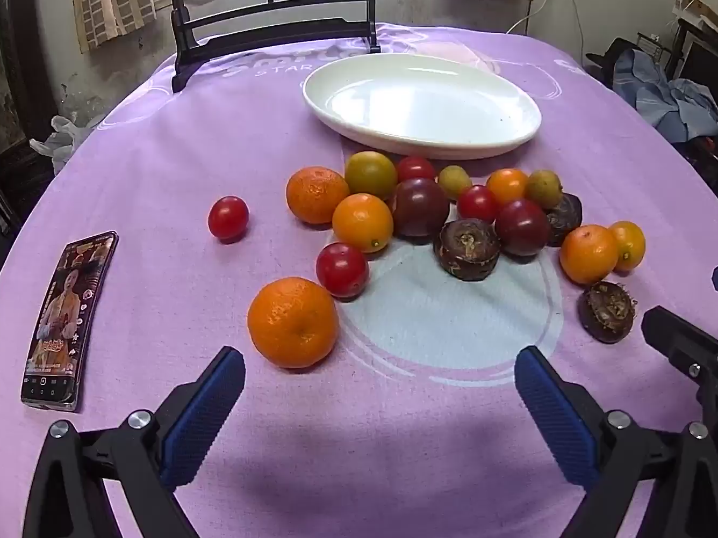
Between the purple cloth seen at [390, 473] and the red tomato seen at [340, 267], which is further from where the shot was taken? The red tomato.
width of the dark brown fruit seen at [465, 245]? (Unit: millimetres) About 39 millimetres.
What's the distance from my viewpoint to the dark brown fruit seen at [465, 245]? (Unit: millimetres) About 195 millimetres.
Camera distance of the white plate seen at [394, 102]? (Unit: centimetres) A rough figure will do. About 34 centimetres.
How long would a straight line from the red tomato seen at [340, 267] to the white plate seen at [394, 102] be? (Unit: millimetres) About 248 millimetres.
